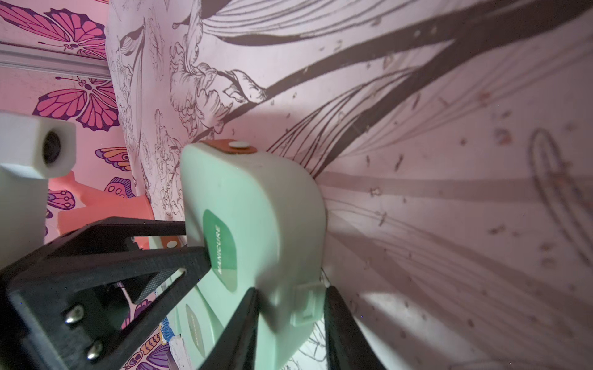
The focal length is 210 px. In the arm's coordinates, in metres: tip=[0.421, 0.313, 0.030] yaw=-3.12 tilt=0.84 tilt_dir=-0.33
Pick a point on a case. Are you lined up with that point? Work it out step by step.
Case: at (257, 198)
Spot straight below the gripper: (293, 299)
Error right in the picture ≈ -0.008 m
Error up in the picture ≈ 0.045 m
Picture right, in the arm's axes = (cos(yaw), sin(yaw)) = (cos(-3.12), sin(-3.12)) = (-1.000, -0.022)
Picture up, in the arm's axes = (-sin(yaw), cos(yaw)) = (0.022, -1.000)
Move = error right * picture right + error up * picture up = -0.008 * (-1.000, -0.022) + 0.045 * (0.022, -1.000) = (0.009, -0.045) m
New position = tip + move = (0.421, 0.313) + (0.009, -0.045) = (0.430, 0.268) m
Distance to move = sqrt(0.009^2 + (-0.045)^2) = 0.046 m
Lined up (within 0.02 m)? 0.046 >= 0.02, so no
